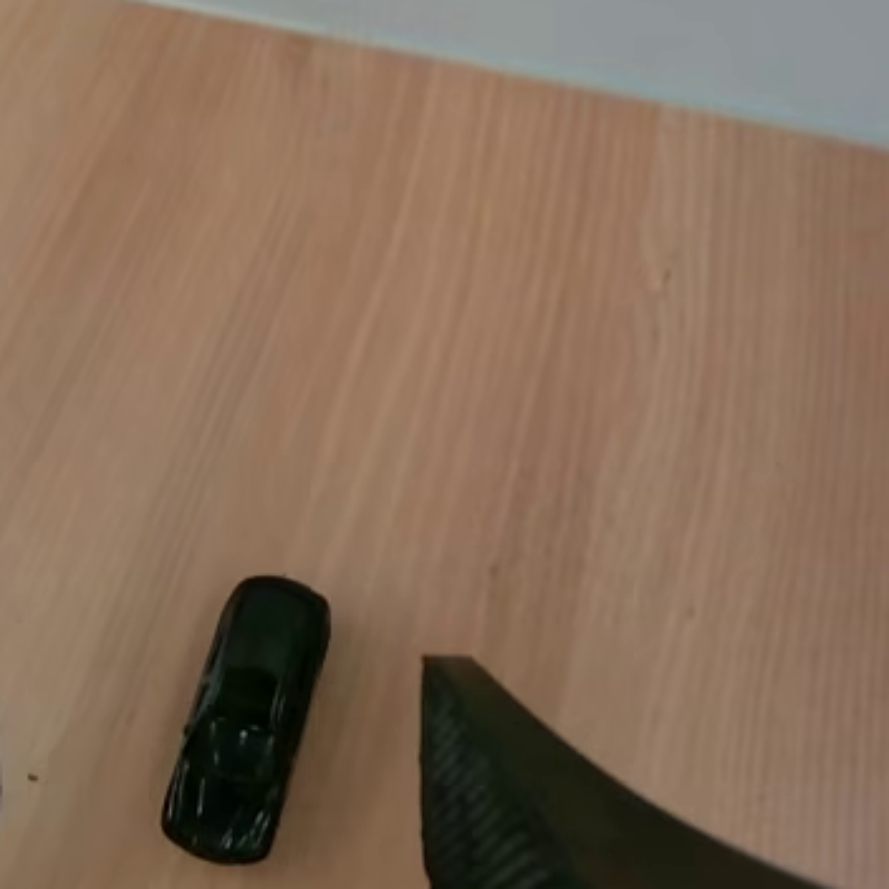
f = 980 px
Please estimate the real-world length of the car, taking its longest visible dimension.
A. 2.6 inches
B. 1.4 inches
A.
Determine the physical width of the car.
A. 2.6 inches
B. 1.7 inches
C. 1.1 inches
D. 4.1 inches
C.
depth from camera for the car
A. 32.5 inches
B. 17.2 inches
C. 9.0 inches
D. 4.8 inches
C.
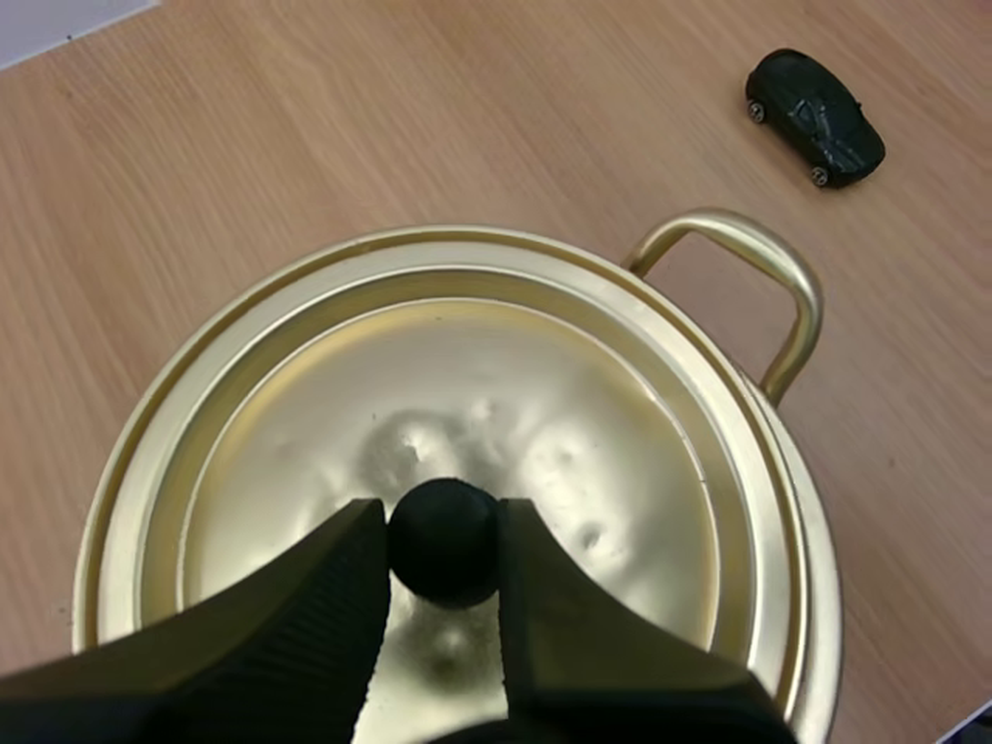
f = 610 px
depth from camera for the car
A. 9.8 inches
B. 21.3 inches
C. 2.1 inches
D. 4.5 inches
A.
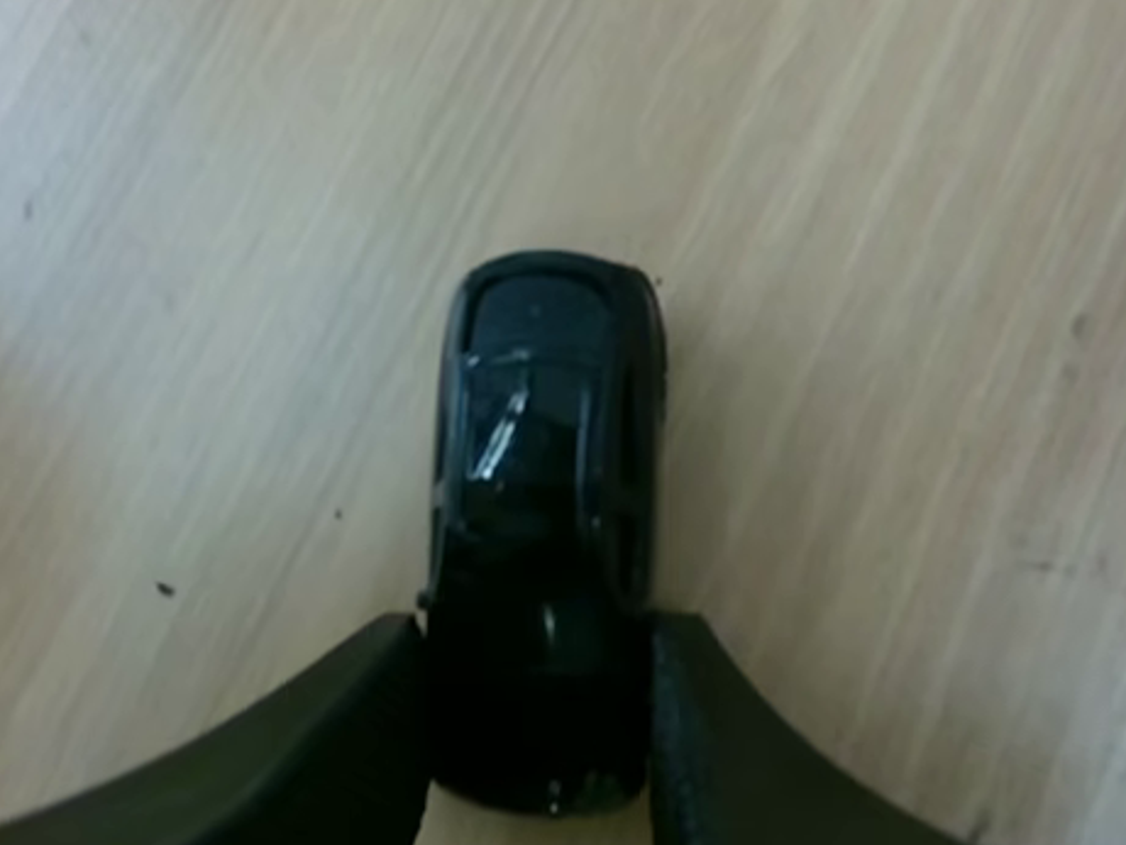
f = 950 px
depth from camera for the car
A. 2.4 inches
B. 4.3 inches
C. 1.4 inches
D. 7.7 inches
B.
